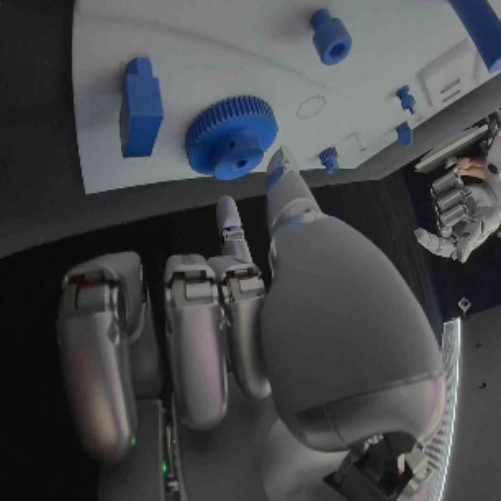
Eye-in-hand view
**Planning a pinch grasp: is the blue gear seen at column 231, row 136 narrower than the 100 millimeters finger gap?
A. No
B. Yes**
B.

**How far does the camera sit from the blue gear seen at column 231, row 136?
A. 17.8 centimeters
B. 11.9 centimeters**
B.

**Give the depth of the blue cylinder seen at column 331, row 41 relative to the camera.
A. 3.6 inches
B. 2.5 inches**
B.

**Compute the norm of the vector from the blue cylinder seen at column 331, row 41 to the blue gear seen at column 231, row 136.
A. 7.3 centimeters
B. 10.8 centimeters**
A.

